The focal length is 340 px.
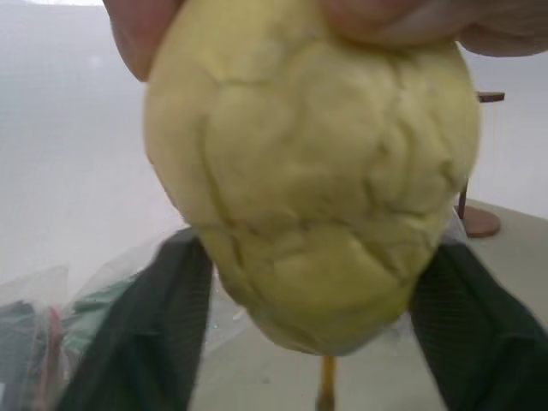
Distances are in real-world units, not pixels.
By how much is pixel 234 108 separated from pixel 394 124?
28mm

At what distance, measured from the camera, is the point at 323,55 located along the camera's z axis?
59 mm

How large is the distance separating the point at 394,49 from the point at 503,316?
0.054 meters

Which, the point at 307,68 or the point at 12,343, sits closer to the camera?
the point at 307,68

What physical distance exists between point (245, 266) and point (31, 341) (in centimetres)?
45.3

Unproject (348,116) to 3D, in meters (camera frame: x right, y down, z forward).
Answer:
(0.013, -0.016, 0.059)

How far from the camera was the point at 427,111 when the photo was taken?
2.39 inches

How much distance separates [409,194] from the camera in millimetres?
61

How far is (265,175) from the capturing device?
6.0 cm

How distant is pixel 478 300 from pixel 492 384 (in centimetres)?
1.6

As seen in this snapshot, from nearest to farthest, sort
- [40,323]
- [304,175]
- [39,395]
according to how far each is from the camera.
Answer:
[304,175], [39,395], [40,323]

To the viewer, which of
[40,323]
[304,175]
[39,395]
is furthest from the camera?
[40,323]

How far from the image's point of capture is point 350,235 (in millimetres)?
62

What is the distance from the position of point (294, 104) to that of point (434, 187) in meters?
0.030

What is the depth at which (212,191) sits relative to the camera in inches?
2.43

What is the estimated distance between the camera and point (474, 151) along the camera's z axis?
0.218 ft

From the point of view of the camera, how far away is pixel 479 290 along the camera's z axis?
66 millimetres

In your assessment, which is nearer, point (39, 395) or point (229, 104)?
point (229, 104)

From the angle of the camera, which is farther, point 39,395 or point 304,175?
point 39,395

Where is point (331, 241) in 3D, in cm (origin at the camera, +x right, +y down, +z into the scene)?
(1.0, 0.6, 6.2)

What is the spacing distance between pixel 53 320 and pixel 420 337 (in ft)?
1.596

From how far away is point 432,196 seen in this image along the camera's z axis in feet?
0.207

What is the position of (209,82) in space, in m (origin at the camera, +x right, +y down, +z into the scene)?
(-0.012, -0.023, 0.062)
